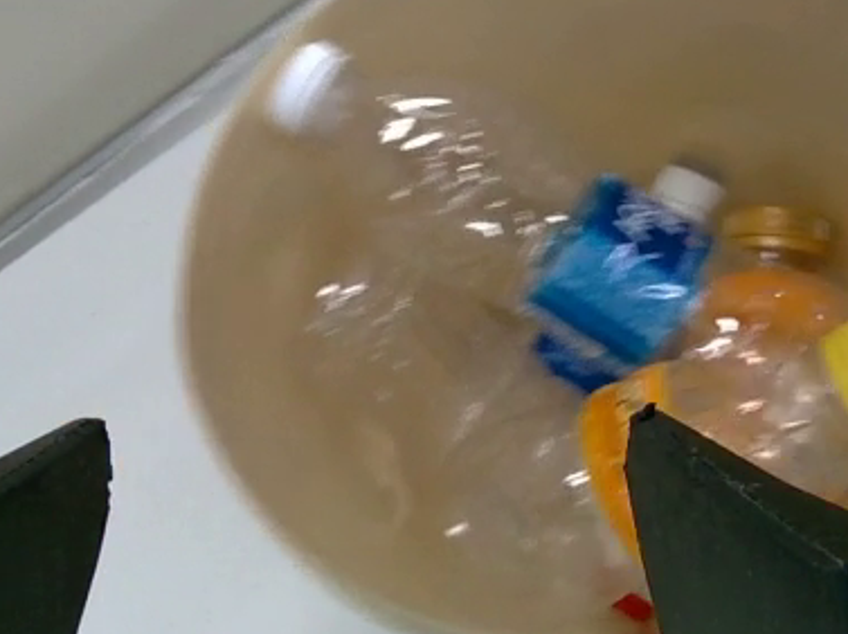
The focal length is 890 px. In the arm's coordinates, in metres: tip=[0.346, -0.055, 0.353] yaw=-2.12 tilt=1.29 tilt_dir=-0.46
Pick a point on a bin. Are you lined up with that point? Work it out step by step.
Bin: pixel (660, 25)
Spot straight below the gripper: (594, 607)
Gap right in the image ≈ 0.063 m
Gap up in the image ≈ 0.180 m
Image right, in the arm's axes = (cos(yaw), sin(yaw)) = (cos(-2.12), sin(-2.12)) = (-0.522, -0.853)
Image up, in the arm's axes = (-sin(yaw), cos(yaw)) = (0.853, -0.522)
Move = gap right × image right + gap up × image up = 0.063 × (-0.522, -0.853) + 0.180 × (0.853, -0.522) = (0.121, -0.148) m
Target = tip + move = (0.346, -0.055) + (0.121, -0.148) = (0.467, -0.203) m
Distance to move = √(0.121² + (-0.148)²) = 0.191 m
Lined up (within 0.02 m)? 0.191 ≥ 0.02, so no
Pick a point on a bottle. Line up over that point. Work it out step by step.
Bottle: pixel (815, 414)
Spot straight below the gripper: (594, 607)
Gap right in the image ≈ 0.084 m
Gap up in the image ≈ 0.026 m
Image right, in the arm's axes = (cos(yaw), sin(yaw)) = (cos(-2.12), sin(-2.12)) = (-0.522, -0.853)
Image up, in the arm's axes = (-sin(yaw), cos(yaw)) = (0.853, -0.522)
Move = gap right × image right + gap up × image up = 0.084 × (-0.522, -0.853) + 0.026 × (0.853, -0.522) = (-0.022, -0.085) m
Target = tip + move = (0.346, -0.055) + (-0.022, -0.085) = (0.324, -0.140) m
Distance to move = √((-0.022)² + (-0.085)²) = 0.088 m
Lined up already (within 0.02 m)? 0.088 ≥ 0.02, so no
